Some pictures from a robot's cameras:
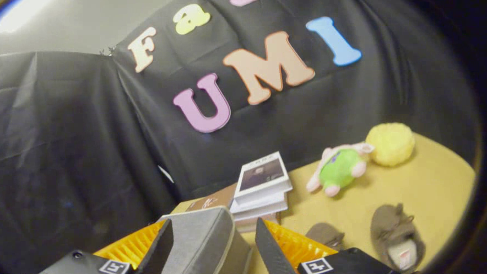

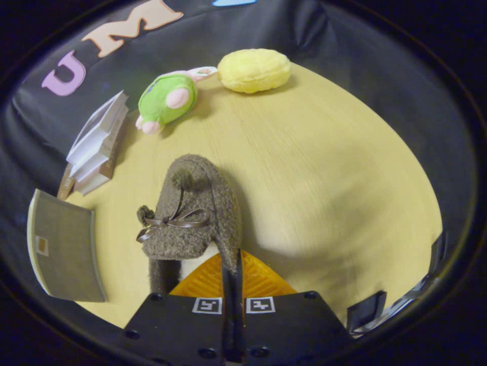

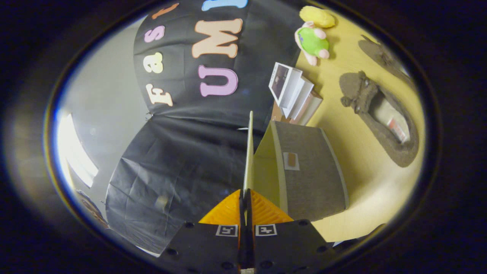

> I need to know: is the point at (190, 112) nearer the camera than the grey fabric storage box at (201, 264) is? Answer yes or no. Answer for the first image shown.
No
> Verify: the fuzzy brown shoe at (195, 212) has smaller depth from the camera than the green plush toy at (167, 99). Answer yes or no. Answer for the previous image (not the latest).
Yes
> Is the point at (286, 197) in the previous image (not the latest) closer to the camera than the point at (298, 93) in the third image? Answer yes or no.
Yes
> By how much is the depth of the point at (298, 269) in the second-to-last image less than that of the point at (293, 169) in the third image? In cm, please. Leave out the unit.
4.5
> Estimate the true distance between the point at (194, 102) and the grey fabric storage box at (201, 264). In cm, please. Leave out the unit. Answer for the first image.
92.5
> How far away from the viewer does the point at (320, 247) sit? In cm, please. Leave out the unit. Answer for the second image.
16.5
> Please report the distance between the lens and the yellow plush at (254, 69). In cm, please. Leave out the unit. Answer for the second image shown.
24.6
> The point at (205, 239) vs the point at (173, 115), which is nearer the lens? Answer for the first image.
point at (205, 239)
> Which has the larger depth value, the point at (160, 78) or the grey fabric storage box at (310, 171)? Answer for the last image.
point at (160, 78)
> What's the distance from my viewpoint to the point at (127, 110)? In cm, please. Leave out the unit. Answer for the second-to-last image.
41.5
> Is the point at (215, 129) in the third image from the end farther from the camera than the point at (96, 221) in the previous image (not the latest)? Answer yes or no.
Yes
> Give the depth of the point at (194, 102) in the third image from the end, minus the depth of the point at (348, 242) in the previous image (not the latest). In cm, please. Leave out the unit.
82.1
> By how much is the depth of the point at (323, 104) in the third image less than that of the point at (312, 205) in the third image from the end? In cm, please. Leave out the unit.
13.4
